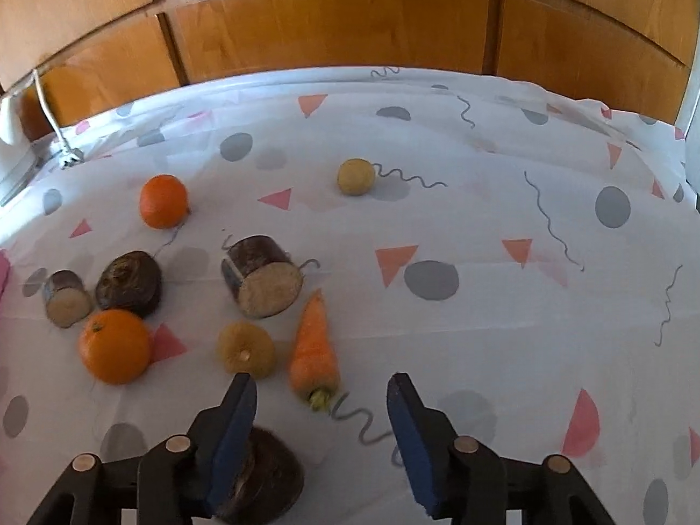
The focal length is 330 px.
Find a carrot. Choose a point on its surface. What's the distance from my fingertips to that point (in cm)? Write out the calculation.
Where the fingertips would meet: pixel (323, 383), depth ≈ 12.9 cm
Carrot: pixel (313, 350), depth ≈ 14.1 cm
Forward = object depth − fingertip depth = 14.1 − 12.9 = 1.2 cm
Right of the fingertips ≈ -0.4 cm
Down from the fingertips ≈ -1.1 cm
Distance = √(forward² + right² + down²) = √(1.2² + (-0.4)² + (-1.1)²) = 1.7 cm
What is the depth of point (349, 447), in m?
0.13
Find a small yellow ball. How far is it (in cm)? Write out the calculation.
Position in the image: (355, 177)
Opposite edges: (336, 177), (376, 177)
Span in pixels = 376 − 336 = 40 px
Real span ≈ 2.7 cm
Depth = focal length × real span / span in pixels = 330 × 2.7 / 40 = 22.3 cm
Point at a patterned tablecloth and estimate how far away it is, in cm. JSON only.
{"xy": [490, 294], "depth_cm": 16.5}
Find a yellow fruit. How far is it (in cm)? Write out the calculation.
Position in the image: (246, 349)
Opposite edges: (217, 342), (275, 356)
Span in pixels = √((275 − 217)² + (356 − 342)²) = 60 px
Real span ≈ 2.7 cm
Depth = focal length × real span / span in pixels = 330 × 2.7 / 60 = 14.9 cm
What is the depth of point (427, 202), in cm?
21.3
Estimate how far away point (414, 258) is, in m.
0.18
